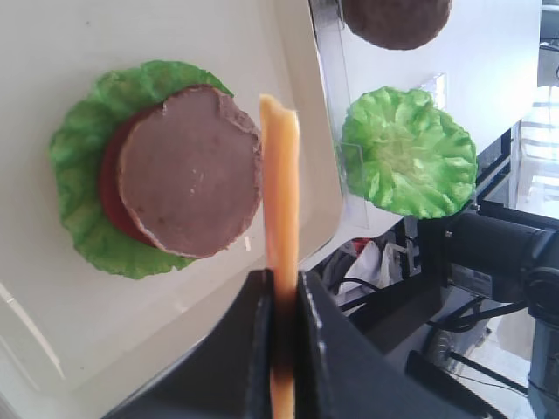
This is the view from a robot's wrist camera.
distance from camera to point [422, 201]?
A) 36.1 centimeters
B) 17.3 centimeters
A) 36.1 centimeters
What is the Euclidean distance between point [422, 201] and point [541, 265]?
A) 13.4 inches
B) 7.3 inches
B) 7.3 inches
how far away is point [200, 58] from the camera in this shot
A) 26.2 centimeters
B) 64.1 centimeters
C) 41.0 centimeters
A) 26.2 centimeters
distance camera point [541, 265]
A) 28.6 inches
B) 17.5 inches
B) 17.5 inches
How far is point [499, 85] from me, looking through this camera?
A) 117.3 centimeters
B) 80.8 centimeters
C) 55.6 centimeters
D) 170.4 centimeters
C) 55.6 centimeters
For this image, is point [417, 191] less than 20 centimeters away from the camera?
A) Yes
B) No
B) No
